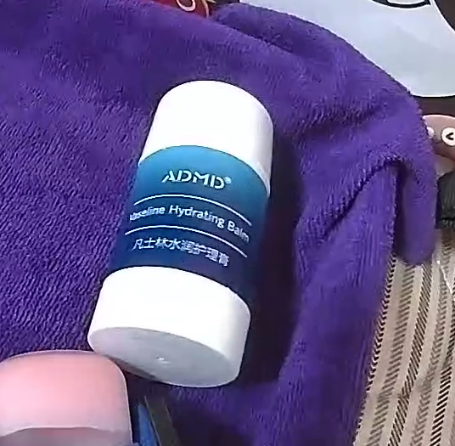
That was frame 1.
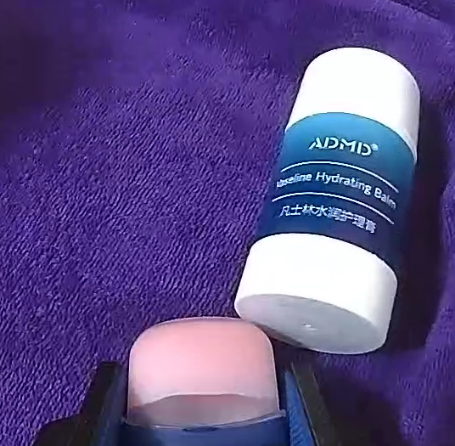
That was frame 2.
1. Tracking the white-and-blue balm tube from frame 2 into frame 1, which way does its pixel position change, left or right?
left
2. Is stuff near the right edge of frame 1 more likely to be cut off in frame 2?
yes
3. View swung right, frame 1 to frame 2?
no
